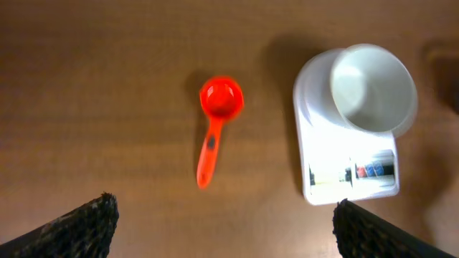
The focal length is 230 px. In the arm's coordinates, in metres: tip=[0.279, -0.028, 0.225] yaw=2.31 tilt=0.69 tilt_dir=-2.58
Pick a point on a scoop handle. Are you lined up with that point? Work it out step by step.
Scoop handle: pixel (209, 150)
Going straight down, the gripper lands at: (205, 190)
Error right in the image ≈ 0.005 m
Error up in the image ≈ 0.053 m
Image right, in the arm's axes = (cos(yaw), sin(yaw)) = (cos(2.31), sin(2.31)) = (-0.674, 0.739)
Image up, in the arm's axes = (-sin(yaw), cos(yaw)) = (-0.739, -0.674)
Move = error right * image right + error up * image up = 0.005 * (-0.674, 0.739) + 0.053 * (-0.739, -0.674) = (-0.043, -0.032) m
New position = tip + move = (0.279, -0.028) + (-0.043, -0.032) = (0.236, -0.060) m
Distance to move = sqrt((-0.043)^2 + (-0.032)^2) = 0.054 m
Lined up (within 0.02 m)? 0.054 >= 0.02, so no
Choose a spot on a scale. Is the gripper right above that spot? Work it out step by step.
Scale: pixel (349, 160)
Going straight down, the gripper lands at: (205, 190)
Error right in the image ≈ 0.208 m
Error up in the image ≈ 0.041 m
Image right, in the arm's axes = (cos(yaw), sin(yaw)) = (cos(2.31), sin(2.31)) = (-0.674, 0.739)
Image up, in the arm's axes = (-sin(yaw), cos(yaw)) = (-0.739, -0.674)
Move = error right * image right + error up * image up = 0.208 * (-0.674, 0.739) + 0.041 * (-0.739, -0.674) = (-0.170, 0.126) m
New position = tip + move = (0.279, -0.028) + (-0.170, 0.126) = (0.109, 0.098) m
Distance to move = sqrt((-0.170)^2 + 0.126^2) = 0.212 m
Lined up (within 0.02 m)? 0.212 >= 0.02, so no
